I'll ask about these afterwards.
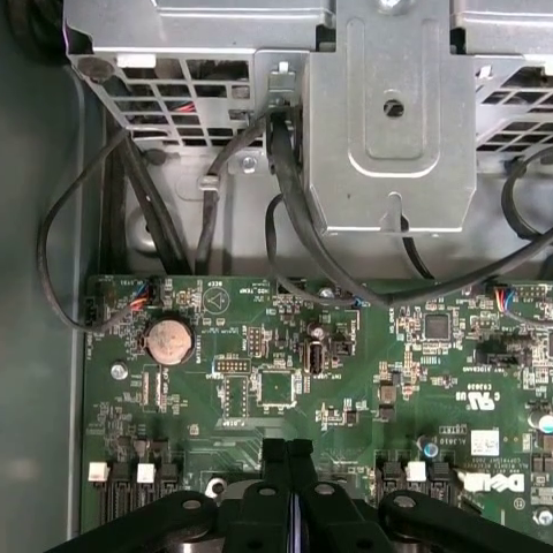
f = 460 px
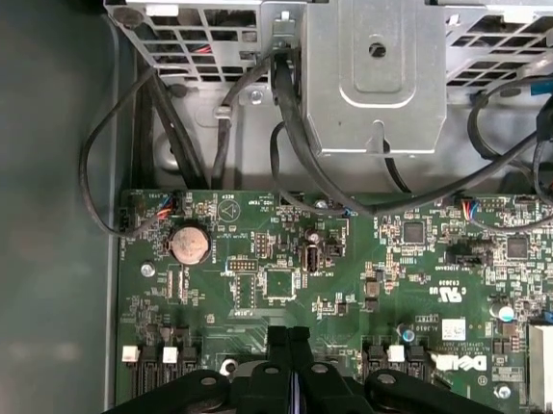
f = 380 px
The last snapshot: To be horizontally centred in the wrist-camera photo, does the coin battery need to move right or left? Right.
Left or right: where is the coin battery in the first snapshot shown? Left.
